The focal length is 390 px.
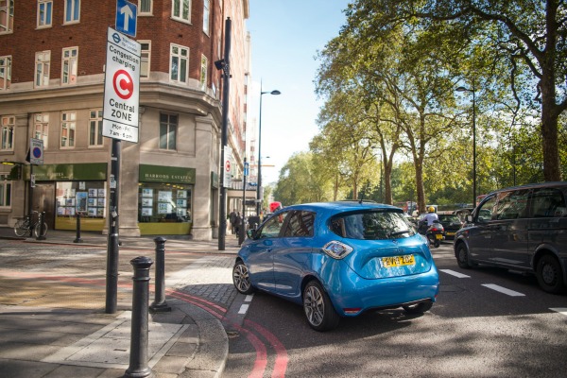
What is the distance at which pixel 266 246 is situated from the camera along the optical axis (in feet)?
20.0

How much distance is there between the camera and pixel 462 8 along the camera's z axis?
15.4 meters

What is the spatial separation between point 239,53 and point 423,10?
30.9 m

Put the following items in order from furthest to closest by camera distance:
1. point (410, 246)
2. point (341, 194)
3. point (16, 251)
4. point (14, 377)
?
point (341, 194), point (16, 251), point (410, 246), point (14, 377)

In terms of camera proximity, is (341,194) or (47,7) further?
(341,194)

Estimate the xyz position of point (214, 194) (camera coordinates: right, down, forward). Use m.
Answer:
(-4.27, 0.32, 23.91)

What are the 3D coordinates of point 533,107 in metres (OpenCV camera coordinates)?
(11.58, -3.79, 18.00)

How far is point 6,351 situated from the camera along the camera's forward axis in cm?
357

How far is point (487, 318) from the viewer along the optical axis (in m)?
5.16

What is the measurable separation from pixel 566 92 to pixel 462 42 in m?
4.99

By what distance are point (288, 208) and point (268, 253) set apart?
77cm

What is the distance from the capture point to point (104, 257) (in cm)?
1123

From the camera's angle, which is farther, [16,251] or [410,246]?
[16,251]

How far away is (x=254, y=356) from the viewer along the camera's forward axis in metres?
3.95

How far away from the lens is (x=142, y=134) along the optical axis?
61.8ft

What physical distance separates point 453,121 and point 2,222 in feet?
98.0

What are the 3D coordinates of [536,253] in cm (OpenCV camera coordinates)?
(453, 116, 696)

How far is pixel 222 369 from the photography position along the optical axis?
3.54m

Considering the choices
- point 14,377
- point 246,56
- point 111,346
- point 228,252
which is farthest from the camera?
point 246,56

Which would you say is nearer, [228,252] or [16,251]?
[16,251]

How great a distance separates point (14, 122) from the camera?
70.6 feet

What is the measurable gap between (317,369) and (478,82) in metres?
20.4

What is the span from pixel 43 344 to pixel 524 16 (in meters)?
20.3
